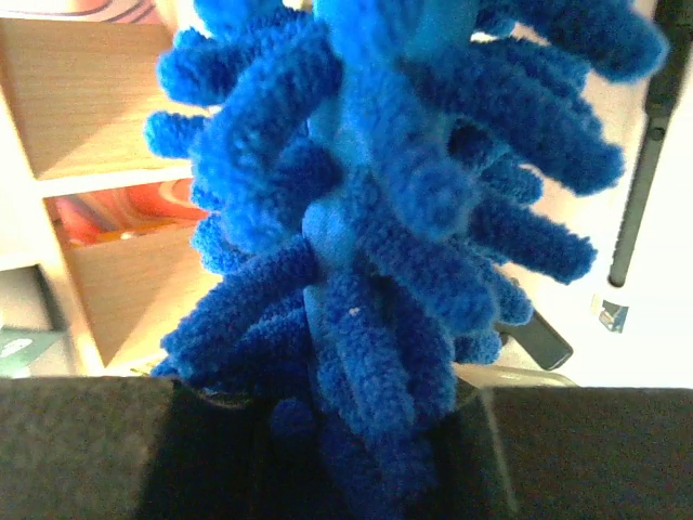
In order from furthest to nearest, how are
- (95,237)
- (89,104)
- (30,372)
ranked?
(95,237)
(30,372)
(89,104)

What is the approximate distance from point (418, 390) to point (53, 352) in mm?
302

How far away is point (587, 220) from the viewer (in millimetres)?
223

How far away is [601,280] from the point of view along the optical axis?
21.6 cm

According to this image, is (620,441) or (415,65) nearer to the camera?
(620,441)

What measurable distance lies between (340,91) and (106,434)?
0.06m

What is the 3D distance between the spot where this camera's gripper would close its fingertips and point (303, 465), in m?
0.07

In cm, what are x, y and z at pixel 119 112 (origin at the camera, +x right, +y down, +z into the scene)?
(-13.5, -9.1, 25.4)

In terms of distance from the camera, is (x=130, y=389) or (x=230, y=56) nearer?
(x=130, y=389)

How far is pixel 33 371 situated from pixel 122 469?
0.31 meters

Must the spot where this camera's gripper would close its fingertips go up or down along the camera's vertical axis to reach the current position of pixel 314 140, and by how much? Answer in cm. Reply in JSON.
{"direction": "up", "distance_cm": 3.9}

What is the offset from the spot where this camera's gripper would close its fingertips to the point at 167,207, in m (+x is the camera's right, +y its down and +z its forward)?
(-0.308, -0.117, 0.594)

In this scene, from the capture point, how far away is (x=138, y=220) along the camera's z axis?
73.6cm

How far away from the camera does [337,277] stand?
0.261 ft

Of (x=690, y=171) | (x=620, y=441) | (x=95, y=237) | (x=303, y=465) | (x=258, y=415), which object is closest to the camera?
(x=620, y=441)

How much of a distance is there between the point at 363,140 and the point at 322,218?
1.6 centimetres

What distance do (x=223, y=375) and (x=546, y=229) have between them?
6.9 cm

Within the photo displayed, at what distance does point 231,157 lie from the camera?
0.201 ft

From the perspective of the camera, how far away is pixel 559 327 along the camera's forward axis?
0.828 ft

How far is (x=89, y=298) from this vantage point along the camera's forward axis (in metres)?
0.43

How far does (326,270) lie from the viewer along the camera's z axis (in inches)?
3.22

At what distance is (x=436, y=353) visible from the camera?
0.07 m

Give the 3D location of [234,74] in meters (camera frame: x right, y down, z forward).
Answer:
(-0.020, -0.035, 0.077)

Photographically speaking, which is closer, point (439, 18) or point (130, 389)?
point (130, 389)

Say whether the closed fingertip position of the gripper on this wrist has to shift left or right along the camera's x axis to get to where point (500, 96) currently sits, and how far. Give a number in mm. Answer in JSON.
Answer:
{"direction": "right", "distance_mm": 26}

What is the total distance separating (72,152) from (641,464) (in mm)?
269

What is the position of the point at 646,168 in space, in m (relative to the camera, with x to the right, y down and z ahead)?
(0.132, -0.042, 0.185)
